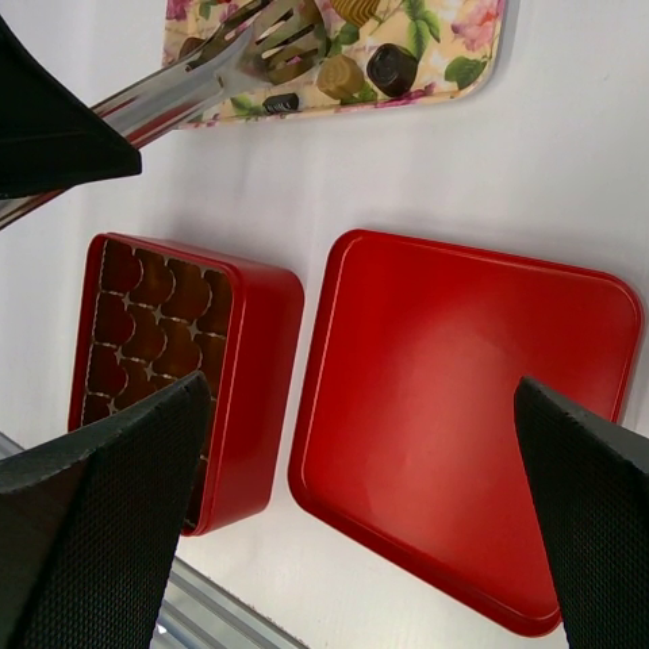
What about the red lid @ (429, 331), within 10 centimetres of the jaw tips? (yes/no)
no
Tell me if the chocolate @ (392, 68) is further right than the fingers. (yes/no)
yes
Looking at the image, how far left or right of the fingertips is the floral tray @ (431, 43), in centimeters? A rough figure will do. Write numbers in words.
four centimetres to the right
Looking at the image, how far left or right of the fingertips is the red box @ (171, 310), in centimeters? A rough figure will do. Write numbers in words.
fourteen centimetres to the left
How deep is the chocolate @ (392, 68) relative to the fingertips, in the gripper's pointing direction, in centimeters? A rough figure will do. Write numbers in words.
twenty-two centimetres
